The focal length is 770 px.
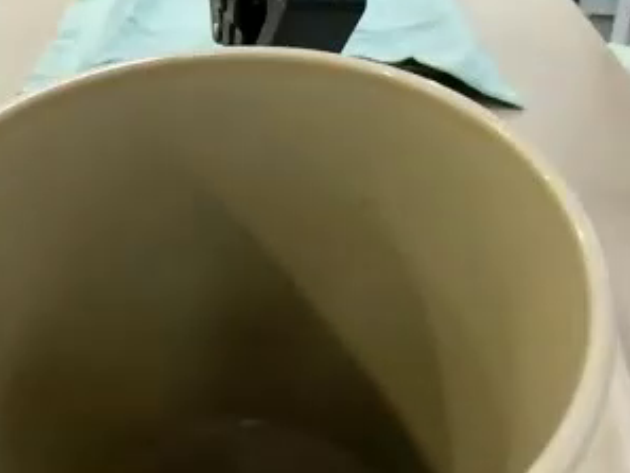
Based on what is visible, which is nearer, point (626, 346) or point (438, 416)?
point (438, 416)

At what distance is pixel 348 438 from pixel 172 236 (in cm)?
5.9

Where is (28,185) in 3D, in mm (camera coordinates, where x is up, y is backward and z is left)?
(8, -112, 43)

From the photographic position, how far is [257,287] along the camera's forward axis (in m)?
0.142

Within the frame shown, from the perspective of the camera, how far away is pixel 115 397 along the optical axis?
14.5 centimetres

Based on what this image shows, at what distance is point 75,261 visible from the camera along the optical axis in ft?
0.408

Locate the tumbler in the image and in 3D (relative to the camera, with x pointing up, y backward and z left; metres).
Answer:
(225, 372), at (-0.028, -0.155, 0.018)

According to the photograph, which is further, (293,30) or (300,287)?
(293,30)

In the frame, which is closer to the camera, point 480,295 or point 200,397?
point 480,295

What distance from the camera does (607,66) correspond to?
63.0 centimetres

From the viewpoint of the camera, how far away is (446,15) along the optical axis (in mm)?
627

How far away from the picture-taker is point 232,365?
0.154m

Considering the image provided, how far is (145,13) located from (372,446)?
0.550 m

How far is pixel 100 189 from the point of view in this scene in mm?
122

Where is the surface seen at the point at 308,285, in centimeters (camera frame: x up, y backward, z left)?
(-0.9, -14.0, 0.1)

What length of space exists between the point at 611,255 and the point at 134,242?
36.9 centimetres

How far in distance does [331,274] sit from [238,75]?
40 mm

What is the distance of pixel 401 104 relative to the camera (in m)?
0.113
